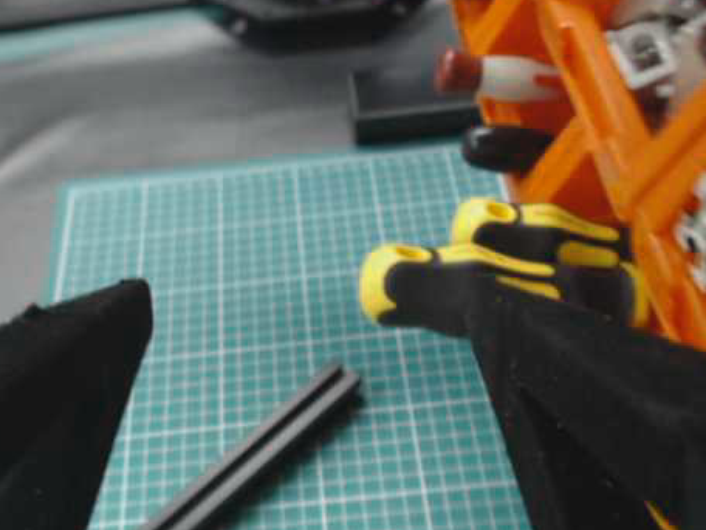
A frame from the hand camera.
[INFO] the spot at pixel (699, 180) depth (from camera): 236 millimetres
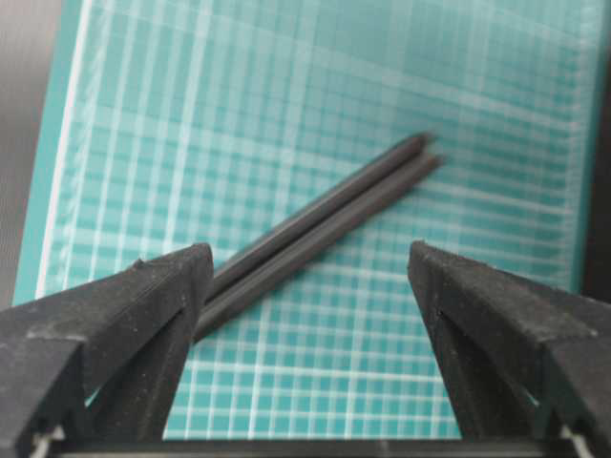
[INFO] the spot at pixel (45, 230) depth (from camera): 244 millimetres
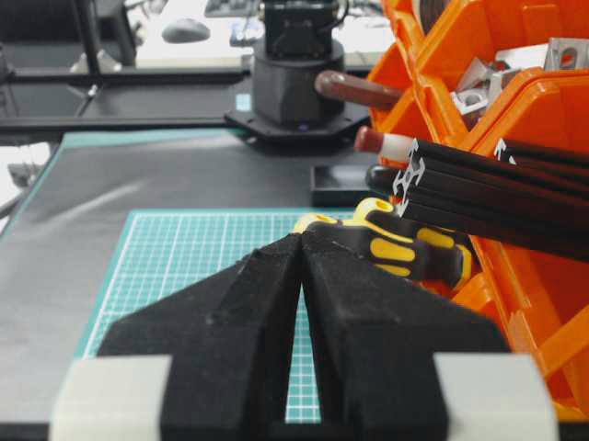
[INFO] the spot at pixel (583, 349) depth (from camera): 148 millimetres
